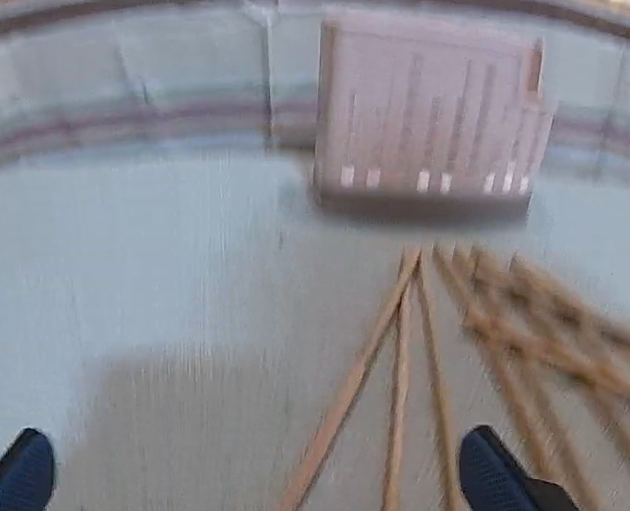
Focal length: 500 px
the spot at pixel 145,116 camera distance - 52.1 cm.
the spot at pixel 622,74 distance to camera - 53.3 cm.
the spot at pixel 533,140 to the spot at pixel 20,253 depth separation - 5.6 cm.
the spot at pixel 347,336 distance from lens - 26.6 cm.
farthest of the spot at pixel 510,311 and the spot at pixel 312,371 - The spot at pixel 510,311.
